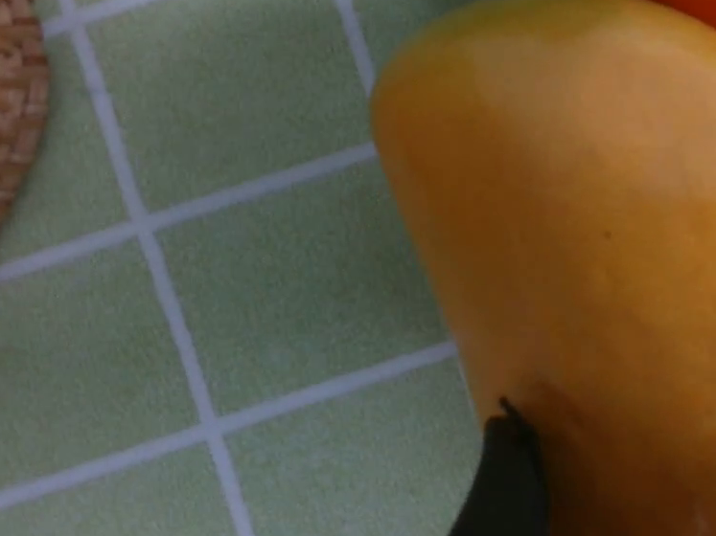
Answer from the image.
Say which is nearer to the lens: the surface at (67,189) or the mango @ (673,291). The mango @ (673,291)
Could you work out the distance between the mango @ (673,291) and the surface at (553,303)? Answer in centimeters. 1.4 centimeters
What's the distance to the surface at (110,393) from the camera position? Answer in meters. 0.165 meters
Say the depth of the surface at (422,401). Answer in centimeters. 16.2 centimeters
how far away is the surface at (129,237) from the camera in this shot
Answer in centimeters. 16.6 centimeters
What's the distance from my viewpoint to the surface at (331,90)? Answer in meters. 0.165 meters
